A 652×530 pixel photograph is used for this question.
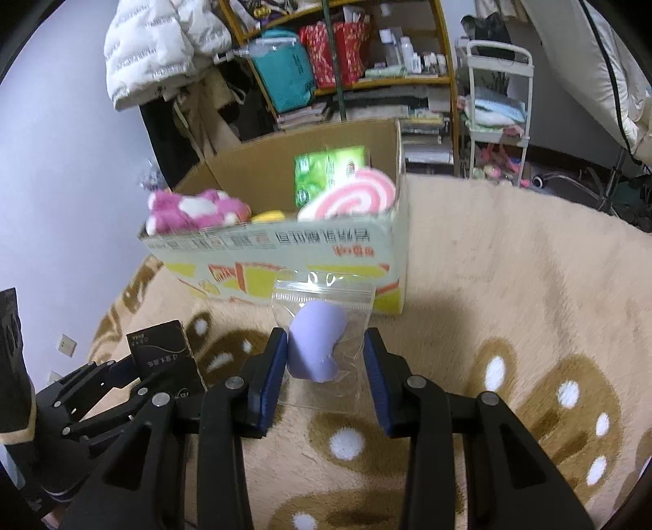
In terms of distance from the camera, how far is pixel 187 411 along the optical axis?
0.065m

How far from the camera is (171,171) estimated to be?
0.845 meters

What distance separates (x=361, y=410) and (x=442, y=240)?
0.179 metres

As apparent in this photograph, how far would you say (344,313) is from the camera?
0.410 ft

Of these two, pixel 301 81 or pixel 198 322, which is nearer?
pixel 198 322

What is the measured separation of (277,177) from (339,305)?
21.0 centimetres

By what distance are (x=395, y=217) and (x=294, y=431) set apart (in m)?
0.175

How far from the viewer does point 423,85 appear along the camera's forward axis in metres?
0.644

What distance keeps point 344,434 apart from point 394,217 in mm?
159

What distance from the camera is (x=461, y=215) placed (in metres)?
0.250

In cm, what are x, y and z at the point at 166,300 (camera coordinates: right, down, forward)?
(-21.8, 4.2, 29.8)

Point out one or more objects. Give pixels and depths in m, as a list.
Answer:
- pink plush toy [192, 212]: 0.221 m
- white trolley [497, 114]: 0.484 m
- green tissue pack [326, 171]: 0.225 m
- purple sponge [316, 347]: 0.117 m
- pink swirl cushion [351, 196]: 0.164 m
- box [285, 249]: 0.159 m

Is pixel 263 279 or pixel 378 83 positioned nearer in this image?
pixel 263 279

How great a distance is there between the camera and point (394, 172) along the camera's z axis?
9.41 inches

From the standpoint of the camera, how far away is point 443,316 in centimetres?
19.2

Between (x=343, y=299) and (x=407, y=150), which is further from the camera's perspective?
(x=407, y=150)

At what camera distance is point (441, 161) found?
805mm

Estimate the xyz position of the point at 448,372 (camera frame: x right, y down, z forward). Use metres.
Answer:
(0.096, 0.079, 0.165)
